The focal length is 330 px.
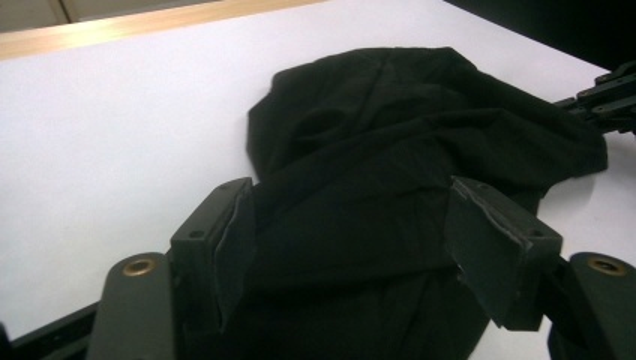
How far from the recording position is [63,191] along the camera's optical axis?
191 mm

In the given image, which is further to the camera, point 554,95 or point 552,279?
point 554,95

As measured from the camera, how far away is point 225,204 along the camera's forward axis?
82 mm

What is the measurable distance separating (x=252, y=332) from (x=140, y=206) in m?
0.10

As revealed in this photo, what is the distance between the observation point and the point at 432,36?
0.42 m

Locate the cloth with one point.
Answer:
(390, 128)

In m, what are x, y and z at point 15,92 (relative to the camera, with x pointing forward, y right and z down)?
(0.242, -0.227, -0.066)

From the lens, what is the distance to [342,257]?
17.6 cm

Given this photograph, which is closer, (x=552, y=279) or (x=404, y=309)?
(x=552, y=279)

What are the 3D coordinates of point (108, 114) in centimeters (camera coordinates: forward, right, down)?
(24.0, -15.5, -4.9)

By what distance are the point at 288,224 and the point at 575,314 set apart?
5.61 inches

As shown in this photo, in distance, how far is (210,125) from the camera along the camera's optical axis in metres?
0.25

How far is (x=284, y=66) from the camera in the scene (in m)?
0.32

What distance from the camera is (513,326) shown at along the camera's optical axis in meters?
0.07

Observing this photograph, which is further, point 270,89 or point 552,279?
point 270,89

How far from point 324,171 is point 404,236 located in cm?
6.2

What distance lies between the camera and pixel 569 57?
1.449 feet
